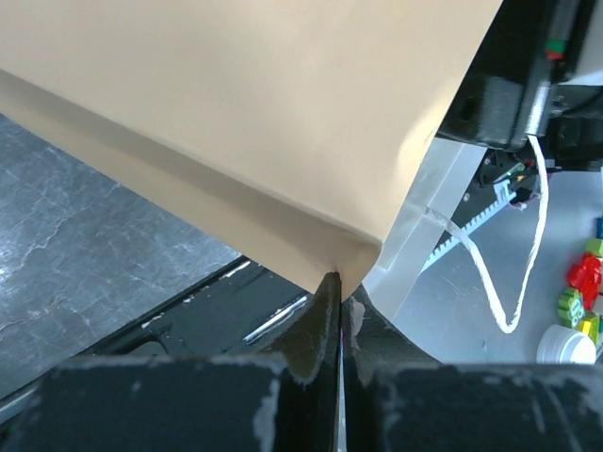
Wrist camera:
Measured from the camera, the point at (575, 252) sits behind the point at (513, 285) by 0.09 m.
